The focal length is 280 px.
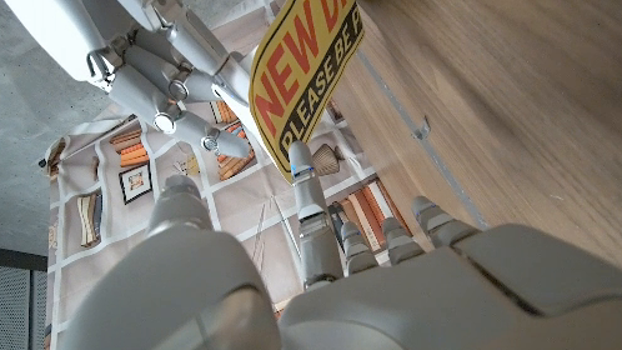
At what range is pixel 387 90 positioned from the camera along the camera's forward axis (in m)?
0.366

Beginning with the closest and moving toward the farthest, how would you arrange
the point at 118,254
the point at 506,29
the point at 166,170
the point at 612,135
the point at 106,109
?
the point at 612,135, the point at 506,29, the point at 118,254, the point at 166,170, the point at 106,109

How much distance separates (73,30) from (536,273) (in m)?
0.229

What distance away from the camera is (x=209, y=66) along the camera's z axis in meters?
0.170

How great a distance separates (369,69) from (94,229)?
82.0 cm

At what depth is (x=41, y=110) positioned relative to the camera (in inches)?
36.56

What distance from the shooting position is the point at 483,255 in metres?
0.067

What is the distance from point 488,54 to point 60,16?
0.252m

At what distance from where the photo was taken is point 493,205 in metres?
0.245

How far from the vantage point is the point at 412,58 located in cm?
27.6

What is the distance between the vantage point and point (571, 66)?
139 millimetres

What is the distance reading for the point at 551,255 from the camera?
6.1 centimetres

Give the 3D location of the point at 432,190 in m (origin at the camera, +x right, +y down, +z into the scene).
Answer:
(0.159, 0.020, 0.360)

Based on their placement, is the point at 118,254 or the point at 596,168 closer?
the point at 596,168

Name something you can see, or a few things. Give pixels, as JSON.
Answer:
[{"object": "sticker", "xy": [302, 68]}]

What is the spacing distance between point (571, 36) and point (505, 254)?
0.128 metres

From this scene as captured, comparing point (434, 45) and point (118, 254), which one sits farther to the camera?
point (118, 254)

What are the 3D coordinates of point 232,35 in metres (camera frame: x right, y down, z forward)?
(-0.254, -0.412, 0.948)
